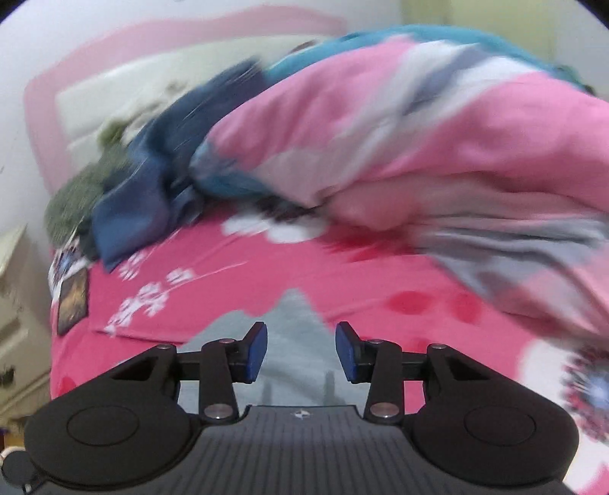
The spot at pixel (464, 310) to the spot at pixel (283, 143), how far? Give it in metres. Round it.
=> 0.31 m
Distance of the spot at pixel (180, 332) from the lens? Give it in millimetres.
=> 303 mm
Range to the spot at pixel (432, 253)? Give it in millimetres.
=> 355 mm
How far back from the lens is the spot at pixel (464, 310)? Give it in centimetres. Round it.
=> 29 cm
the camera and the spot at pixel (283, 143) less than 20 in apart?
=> yes
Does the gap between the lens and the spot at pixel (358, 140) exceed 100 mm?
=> yes
